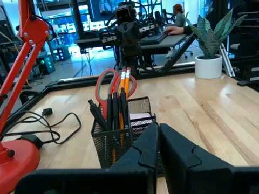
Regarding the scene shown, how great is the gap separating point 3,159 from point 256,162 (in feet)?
1.440

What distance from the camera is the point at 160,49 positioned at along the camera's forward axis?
114.9 cm

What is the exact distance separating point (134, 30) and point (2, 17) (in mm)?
4940

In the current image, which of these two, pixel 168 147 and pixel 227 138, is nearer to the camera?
pixel 168 147

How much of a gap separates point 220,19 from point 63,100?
0.675 m

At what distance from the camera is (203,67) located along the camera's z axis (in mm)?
636

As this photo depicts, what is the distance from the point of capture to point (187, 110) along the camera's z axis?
45.6 centimetres

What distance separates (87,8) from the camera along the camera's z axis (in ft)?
4.126

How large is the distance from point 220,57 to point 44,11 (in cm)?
484.7

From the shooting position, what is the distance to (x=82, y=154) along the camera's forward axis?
0.359 m

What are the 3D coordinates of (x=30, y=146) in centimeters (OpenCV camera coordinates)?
(-20.2, 10.2, 36.7)

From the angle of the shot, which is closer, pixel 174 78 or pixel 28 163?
pixel 28 163

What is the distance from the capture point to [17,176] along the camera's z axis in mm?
310

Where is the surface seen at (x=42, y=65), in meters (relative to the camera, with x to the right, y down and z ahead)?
(-2.136, -0.777, 4.425)

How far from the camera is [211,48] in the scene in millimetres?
621

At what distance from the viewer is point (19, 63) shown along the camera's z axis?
0.335 m

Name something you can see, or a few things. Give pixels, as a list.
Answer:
- red-handled scissors (110, 81)

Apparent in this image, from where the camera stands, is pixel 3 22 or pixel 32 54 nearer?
pixel 32 54
